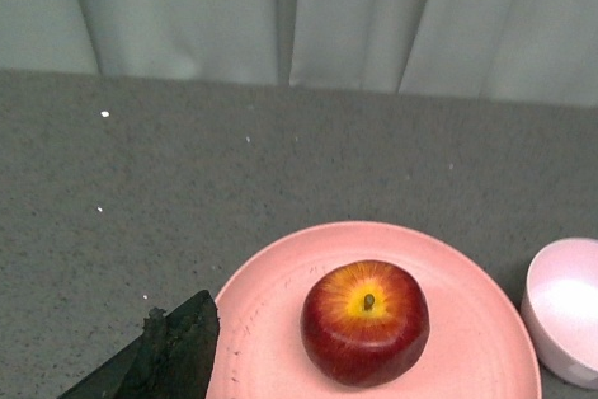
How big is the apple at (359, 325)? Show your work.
Real span ≈ 7.8 cm
Edge pixels: (303, 344), (426, 303)
Span in the image = √((426 − 303)² + (344 − 303)²) = 130 px
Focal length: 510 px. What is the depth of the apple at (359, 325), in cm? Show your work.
Distance = focal length × real span ÷ span in the image = 510 × 7.8 ÷ 130 = 30.6 cm
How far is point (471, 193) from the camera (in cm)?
49.7
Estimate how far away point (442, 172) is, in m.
0.512
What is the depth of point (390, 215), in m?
0.458
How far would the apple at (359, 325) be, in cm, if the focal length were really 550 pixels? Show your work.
Distance = focal length × real span ÷ span in the image = 550 × 7.8 ÷ 130 = 33.0 cm
